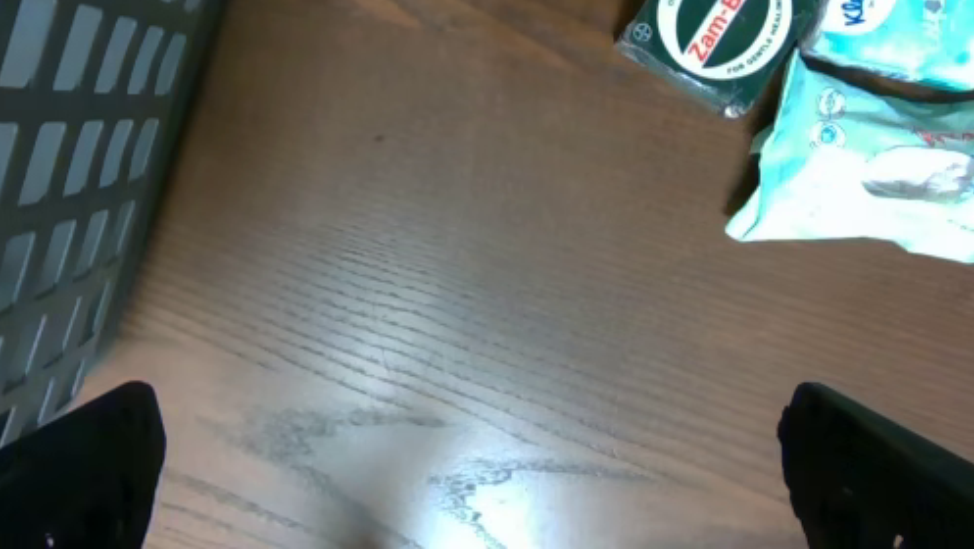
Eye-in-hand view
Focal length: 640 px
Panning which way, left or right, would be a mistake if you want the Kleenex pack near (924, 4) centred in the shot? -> Left
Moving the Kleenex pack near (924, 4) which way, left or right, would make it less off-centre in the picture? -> Left
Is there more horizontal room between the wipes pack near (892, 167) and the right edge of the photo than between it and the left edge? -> No
